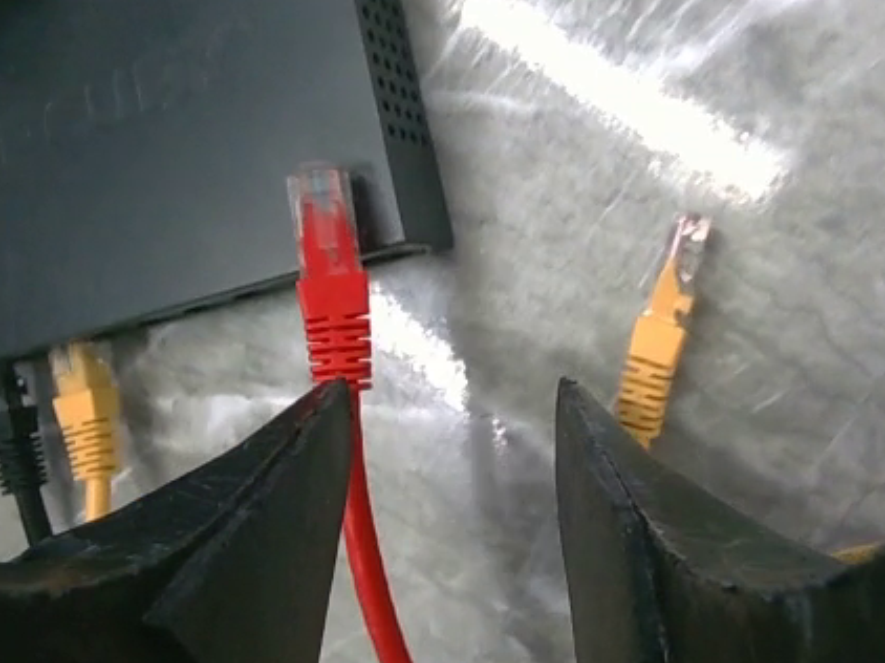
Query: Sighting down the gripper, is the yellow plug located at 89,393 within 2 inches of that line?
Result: No.
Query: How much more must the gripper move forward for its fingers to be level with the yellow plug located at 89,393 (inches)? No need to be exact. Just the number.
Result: 1
